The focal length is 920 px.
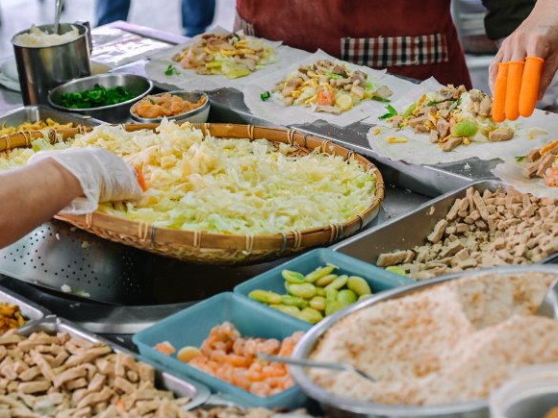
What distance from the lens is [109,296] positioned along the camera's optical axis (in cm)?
229

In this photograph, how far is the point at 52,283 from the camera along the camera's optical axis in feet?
7.63

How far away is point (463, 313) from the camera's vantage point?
1539 millimetres

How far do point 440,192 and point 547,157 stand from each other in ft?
1.07

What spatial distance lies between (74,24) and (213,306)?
2.05 meters

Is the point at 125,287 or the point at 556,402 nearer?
the point at 556,402

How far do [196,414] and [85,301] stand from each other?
0.81m

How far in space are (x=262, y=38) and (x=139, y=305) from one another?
1.81 meters

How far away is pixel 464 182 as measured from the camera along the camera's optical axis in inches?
103

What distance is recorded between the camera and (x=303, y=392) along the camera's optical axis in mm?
1546

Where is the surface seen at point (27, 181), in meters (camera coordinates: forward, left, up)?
(1.98, 0.54, 0.06)

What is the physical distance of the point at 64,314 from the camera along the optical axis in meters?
2.20

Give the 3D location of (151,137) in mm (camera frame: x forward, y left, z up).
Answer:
(2596, 358, 200)

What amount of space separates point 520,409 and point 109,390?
81 centimetres

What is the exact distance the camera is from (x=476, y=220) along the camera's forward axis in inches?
94.2

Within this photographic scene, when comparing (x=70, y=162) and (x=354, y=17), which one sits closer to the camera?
(x=70, y=162)

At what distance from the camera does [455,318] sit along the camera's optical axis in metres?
1.54

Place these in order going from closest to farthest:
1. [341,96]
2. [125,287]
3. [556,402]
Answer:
[556,402] < [125,287] < [341,96]

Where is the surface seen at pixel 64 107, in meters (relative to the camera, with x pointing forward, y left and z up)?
(3.30, 0.76, 0.36)

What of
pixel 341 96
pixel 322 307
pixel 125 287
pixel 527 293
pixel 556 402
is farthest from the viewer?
pixel 341 96

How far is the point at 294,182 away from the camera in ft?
8.37

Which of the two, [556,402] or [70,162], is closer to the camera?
[556,402]

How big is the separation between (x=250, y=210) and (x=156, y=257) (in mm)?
269
